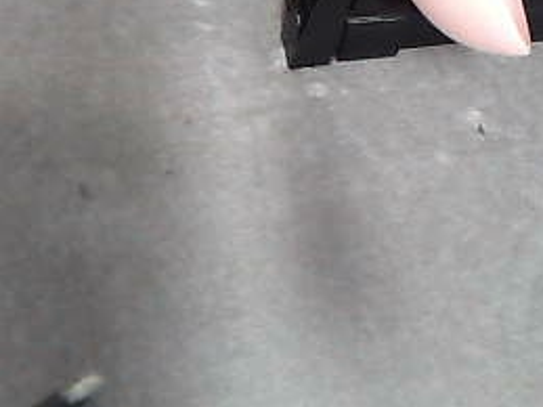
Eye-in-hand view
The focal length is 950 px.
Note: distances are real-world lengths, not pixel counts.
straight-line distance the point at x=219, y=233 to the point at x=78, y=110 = 6.4 cm
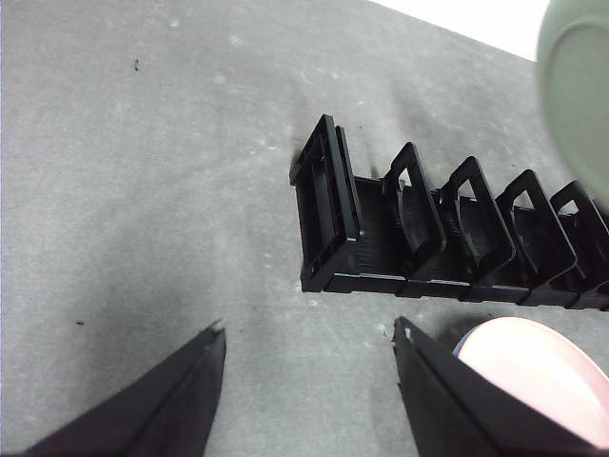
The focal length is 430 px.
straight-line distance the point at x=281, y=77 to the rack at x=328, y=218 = 22.5 cm
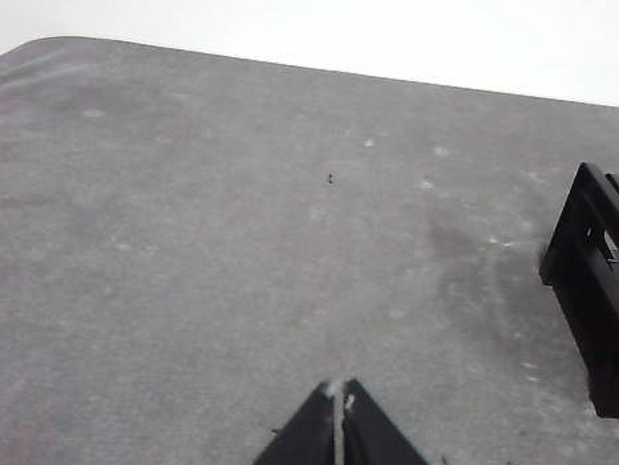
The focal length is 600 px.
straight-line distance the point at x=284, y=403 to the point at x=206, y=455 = 4.3 cm
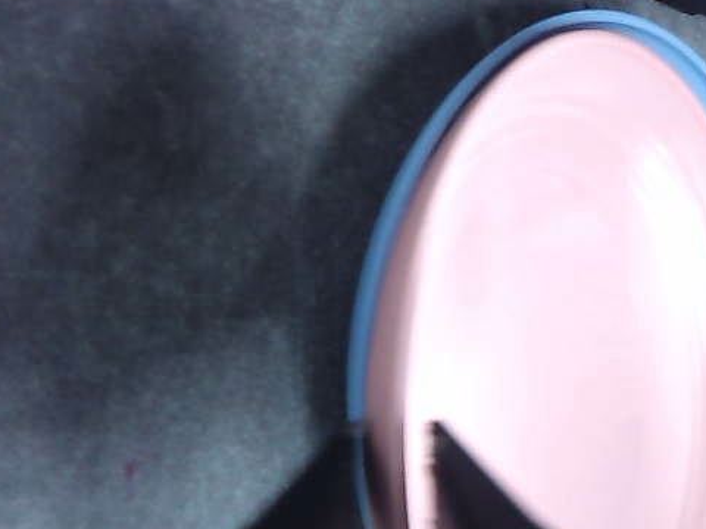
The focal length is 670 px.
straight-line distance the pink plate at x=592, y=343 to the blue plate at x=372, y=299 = 10.5 cm
